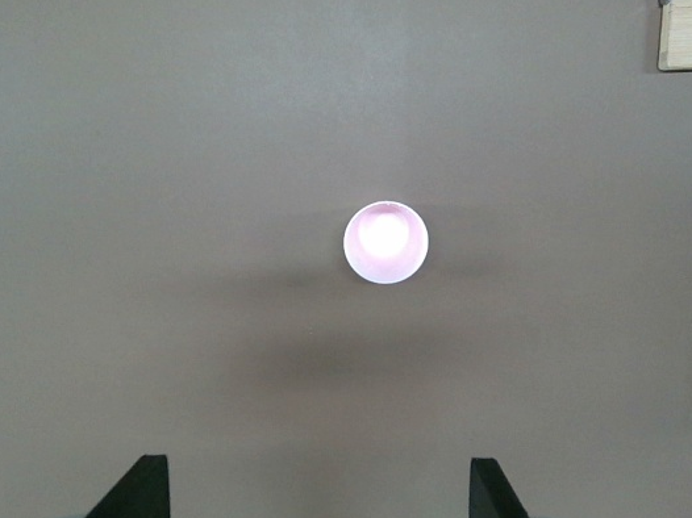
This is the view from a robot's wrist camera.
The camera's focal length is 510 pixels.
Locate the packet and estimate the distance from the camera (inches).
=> Not in frame
